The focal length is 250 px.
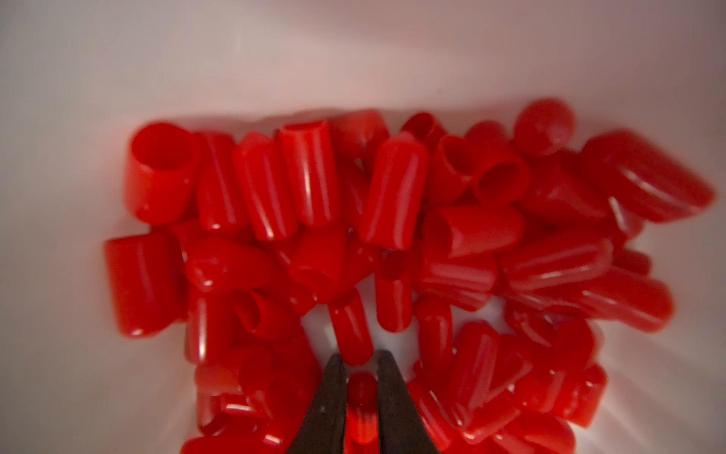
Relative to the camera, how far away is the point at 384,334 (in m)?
0.090

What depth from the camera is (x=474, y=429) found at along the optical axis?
0.089 metres

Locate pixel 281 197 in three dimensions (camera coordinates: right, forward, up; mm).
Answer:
(-18, 60, 5)

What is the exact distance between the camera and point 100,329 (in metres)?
0.060

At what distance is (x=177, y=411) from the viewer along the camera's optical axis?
85 millimetres

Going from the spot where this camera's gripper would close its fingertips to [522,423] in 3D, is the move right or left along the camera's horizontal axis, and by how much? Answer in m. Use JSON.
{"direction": "right", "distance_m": 0.058}

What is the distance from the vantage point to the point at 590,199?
0.061 m

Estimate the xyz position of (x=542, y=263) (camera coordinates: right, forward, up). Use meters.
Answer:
(0.046, 0.063, -0.010)

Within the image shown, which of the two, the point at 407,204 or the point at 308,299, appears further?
the point at 308,299

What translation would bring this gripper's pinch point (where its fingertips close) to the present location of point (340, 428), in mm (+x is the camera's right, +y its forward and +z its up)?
(-5, -27, -1)

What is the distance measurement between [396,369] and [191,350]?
63 millimetres

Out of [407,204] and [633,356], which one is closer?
[407,204]

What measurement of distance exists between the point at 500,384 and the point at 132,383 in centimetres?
11.0

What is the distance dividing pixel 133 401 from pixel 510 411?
11.8 centimetres

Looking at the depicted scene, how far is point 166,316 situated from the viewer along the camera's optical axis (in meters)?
0.064

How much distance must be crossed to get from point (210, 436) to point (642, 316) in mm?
136

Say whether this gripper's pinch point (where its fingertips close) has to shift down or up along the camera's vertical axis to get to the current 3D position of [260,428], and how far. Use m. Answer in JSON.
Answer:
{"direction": "down", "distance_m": 0.018}

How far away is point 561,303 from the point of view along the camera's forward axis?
0.231 feet

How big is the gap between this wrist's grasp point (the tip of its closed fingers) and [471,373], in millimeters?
39

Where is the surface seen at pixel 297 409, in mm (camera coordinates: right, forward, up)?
(-20, 84, -57)

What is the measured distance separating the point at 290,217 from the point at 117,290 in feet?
0.144

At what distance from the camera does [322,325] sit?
88 mm

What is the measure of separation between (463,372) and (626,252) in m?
0.056

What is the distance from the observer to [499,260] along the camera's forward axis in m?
0.066

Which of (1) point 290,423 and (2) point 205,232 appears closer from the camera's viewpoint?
(2) point 205,232
